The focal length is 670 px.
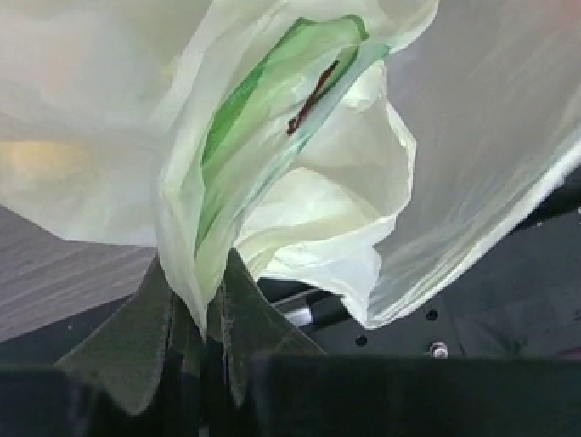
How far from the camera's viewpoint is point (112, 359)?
0.081 m

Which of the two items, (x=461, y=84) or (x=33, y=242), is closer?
(x=461, y=84)

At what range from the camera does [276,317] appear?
0.100m

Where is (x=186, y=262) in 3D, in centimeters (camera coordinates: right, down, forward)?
(-1.7, 0.7, 11.0)

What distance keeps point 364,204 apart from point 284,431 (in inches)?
5.60

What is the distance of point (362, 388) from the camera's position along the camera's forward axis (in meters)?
0.035

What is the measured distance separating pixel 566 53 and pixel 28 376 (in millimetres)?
251

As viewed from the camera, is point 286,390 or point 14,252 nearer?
point 286,390

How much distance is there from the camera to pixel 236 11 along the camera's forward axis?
0.129m

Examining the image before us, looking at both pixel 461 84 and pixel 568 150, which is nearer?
pixel 568 150

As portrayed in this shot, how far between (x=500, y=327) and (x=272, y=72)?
29.6cm

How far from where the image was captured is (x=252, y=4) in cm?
12.8

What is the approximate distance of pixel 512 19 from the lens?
0.282 meters

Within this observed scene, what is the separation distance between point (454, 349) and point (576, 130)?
0.608 feet

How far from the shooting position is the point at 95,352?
0.275 ft

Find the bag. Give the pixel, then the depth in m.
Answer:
(259, 124), 0.129 m

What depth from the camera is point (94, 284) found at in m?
0.351

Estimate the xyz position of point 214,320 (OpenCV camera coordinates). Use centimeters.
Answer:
(-1.1, 1.5, 9.7)
